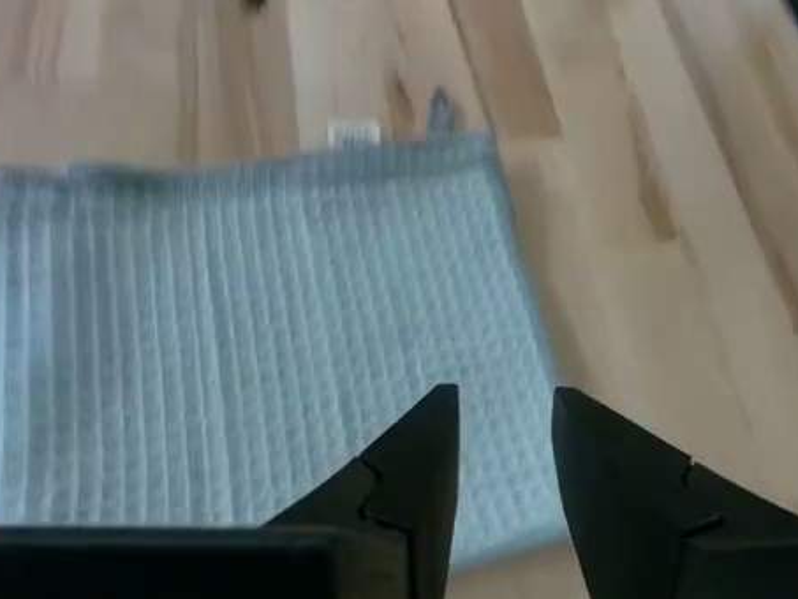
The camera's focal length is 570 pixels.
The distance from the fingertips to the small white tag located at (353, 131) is 0.22 m.
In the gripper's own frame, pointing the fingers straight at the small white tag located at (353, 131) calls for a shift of 0.06 m to the left and 0.05 m up.
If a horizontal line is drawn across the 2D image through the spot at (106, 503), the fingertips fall above it.
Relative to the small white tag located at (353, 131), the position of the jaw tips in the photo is lower.
